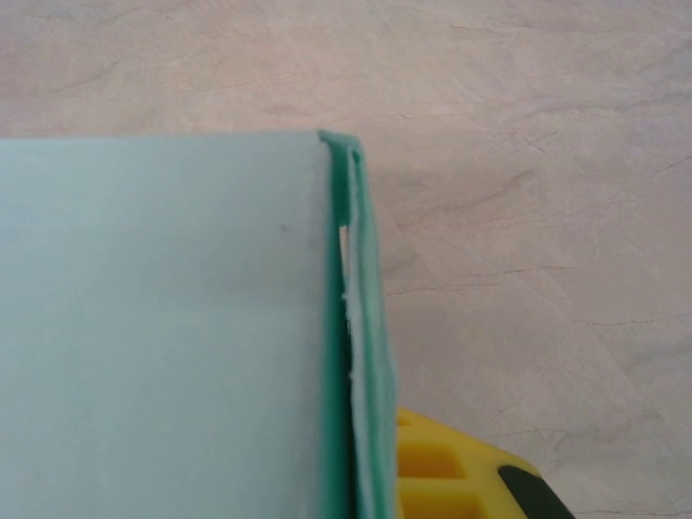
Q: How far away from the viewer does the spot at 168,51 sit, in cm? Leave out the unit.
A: 36.9
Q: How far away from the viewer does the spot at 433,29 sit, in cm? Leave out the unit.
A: 34.6
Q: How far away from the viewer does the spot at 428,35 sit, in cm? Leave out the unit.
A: 34.3
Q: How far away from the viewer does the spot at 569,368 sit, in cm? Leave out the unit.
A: 21.0
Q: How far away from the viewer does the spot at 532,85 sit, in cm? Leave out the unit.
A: 30.5
